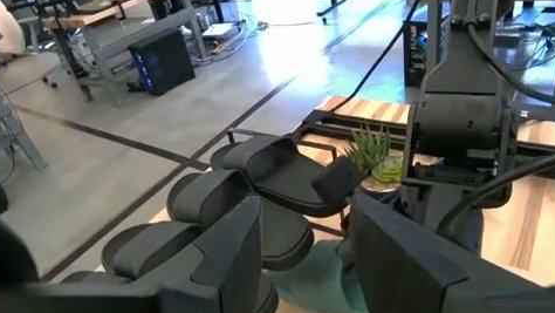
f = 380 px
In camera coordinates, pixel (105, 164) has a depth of 261 centimeters.
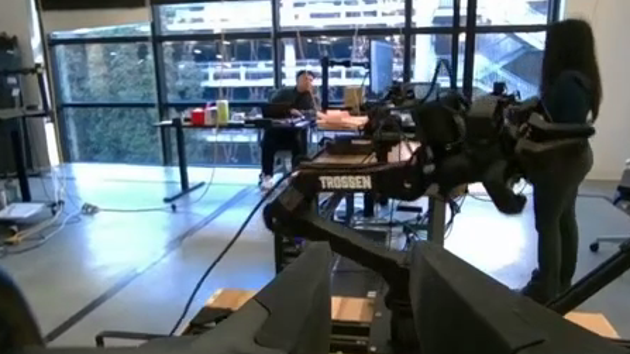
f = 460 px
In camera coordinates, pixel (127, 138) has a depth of 525 centimeters.
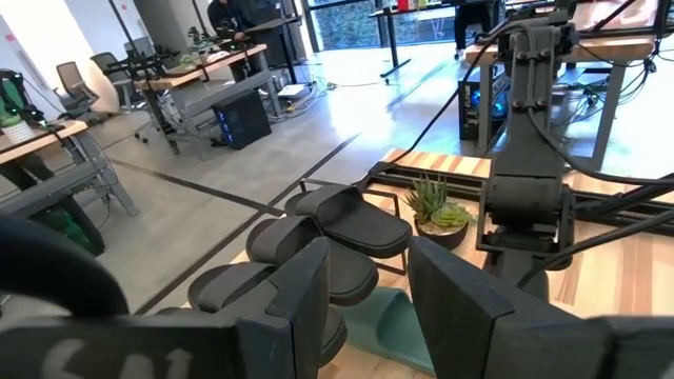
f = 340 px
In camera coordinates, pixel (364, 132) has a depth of 321 centimeters.
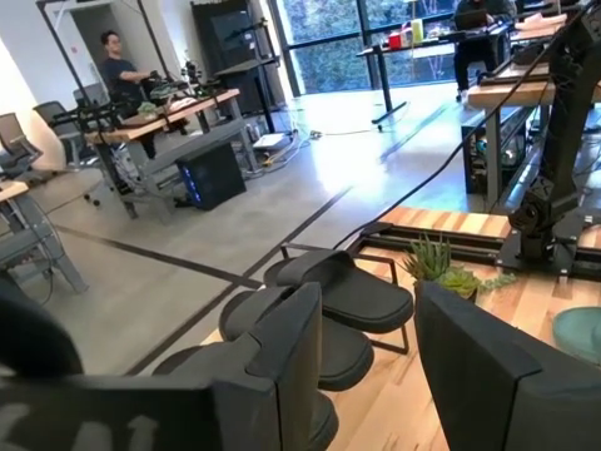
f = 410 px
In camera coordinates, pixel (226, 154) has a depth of 366 centimeters.
